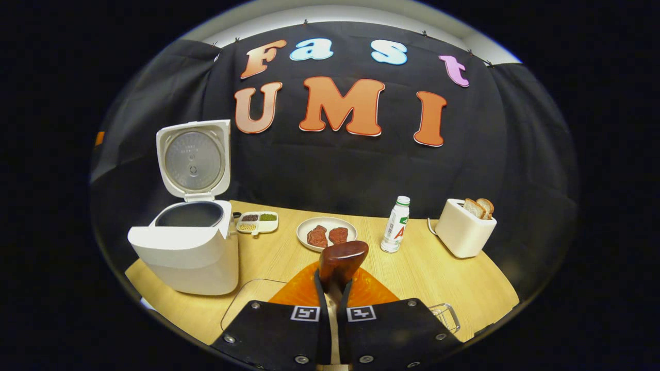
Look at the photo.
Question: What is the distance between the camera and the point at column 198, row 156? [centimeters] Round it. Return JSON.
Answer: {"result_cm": 36}

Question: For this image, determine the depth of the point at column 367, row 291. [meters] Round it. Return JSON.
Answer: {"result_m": 0.09}

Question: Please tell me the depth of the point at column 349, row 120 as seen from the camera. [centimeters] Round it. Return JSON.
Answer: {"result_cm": 67}

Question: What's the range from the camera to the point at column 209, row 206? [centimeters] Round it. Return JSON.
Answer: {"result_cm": 35}

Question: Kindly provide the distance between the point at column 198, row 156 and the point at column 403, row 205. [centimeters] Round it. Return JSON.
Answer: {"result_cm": 62}

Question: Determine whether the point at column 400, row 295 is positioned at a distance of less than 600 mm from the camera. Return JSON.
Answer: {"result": true}

